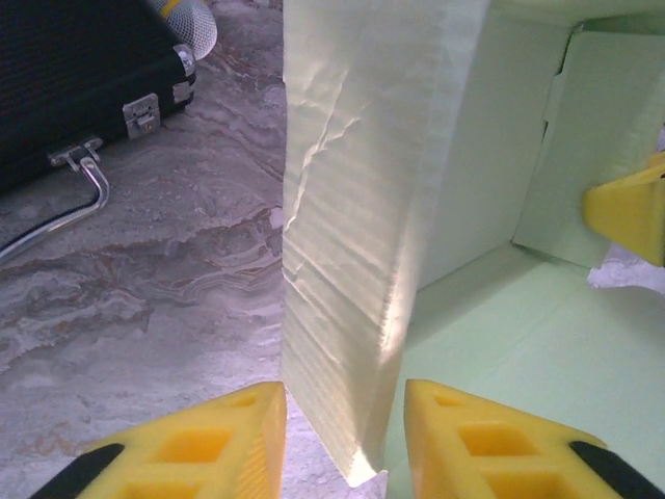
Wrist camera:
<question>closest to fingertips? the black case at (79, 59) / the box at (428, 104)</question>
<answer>The box</answer>
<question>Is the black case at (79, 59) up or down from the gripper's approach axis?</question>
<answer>Up</answer>
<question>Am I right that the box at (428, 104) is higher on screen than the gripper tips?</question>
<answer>Yes</answer>
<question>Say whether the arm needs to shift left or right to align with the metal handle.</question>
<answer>Left</answer>
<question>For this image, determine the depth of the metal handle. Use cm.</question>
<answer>~27.9 cm</answer>
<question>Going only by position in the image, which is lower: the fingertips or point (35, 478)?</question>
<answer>Point (35, 478)</answer>
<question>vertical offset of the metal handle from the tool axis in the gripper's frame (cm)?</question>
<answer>0.4 cm up</answer>
